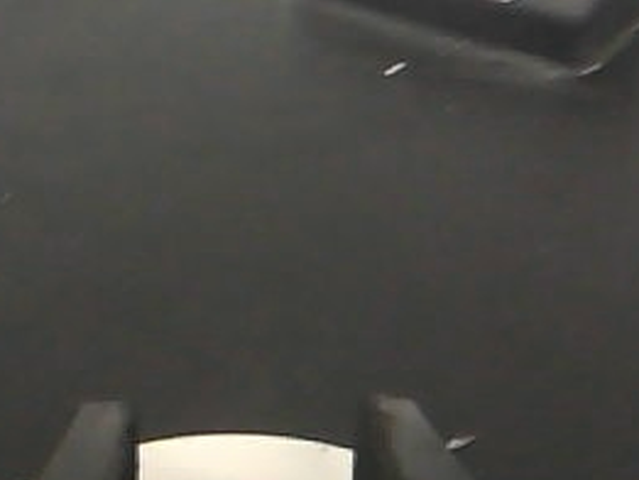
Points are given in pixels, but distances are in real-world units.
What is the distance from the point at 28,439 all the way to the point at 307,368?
0.085m

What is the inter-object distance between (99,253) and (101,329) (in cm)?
4.0

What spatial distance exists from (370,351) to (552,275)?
72mm

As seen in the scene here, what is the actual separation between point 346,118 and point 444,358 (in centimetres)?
14.5

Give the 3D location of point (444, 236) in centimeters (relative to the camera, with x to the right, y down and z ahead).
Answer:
(4.3, -0.1, 42.3)

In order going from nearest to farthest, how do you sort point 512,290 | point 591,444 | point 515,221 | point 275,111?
point 591,444 < point 512,290 < point 515,221 < point 275,111

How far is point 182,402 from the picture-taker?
0.355m

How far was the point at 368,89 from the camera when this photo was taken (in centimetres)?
50.6

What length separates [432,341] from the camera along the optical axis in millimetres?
379

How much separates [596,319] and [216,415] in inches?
4.93

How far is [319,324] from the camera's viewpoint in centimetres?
38.4

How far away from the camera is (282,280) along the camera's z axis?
1.319 ft

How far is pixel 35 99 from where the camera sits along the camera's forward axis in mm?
497

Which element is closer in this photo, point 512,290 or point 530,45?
point 512,290

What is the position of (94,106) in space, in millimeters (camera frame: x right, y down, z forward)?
(-93, -56, 494)

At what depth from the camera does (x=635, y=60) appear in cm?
52.6

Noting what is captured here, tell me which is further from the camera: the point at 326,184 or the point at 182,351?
the point at 326,184

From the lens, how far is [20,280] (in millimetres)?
399

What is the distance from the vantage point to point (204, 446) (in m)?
0.166

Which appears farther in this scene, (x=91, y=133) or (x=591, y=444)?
(x=91, y=133)

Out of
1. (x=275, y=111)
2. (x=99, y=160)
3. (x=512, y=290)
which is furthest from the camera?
(x=275, y=111)

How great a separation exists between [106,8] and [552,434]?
320 mm

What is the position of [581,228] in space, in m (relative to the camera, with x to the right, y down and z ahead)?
(0.091, -0.004, 0.428)
